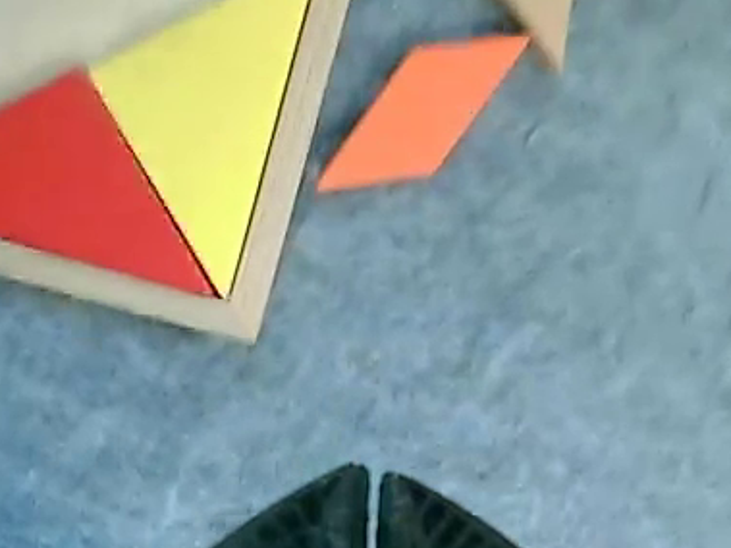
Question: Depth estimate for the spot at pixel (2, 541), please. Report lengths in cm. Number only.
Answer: 25.1

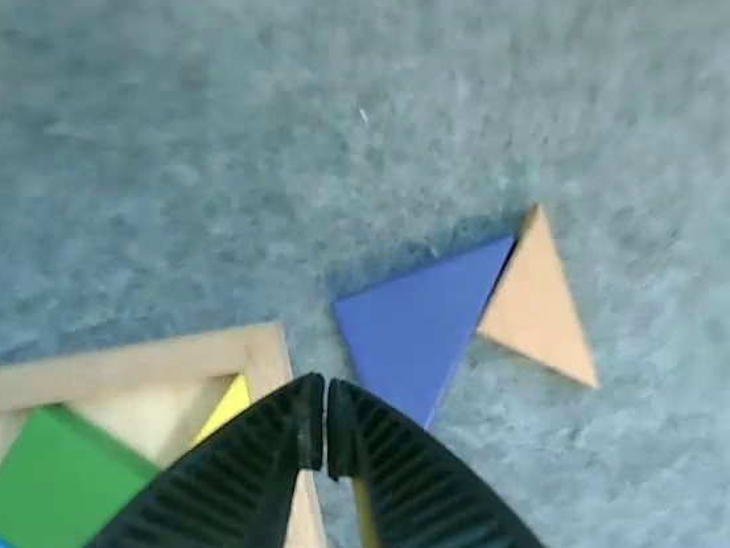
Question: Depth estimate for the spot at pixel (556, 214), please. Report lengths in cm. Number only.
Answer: 15.1

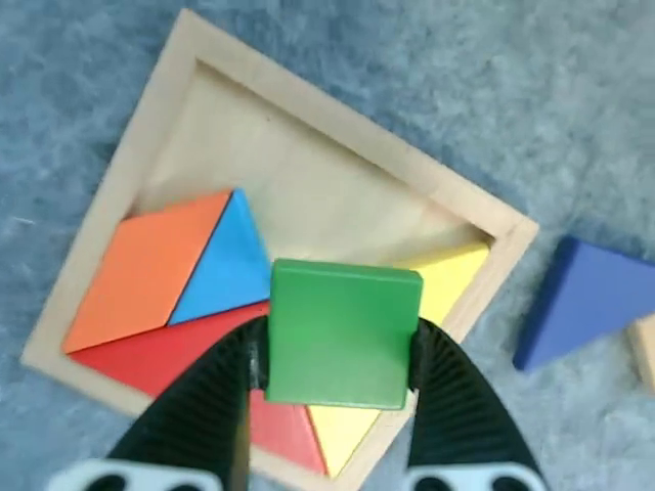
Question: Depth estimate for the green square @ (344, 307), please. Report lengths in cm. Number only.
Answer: 11.0

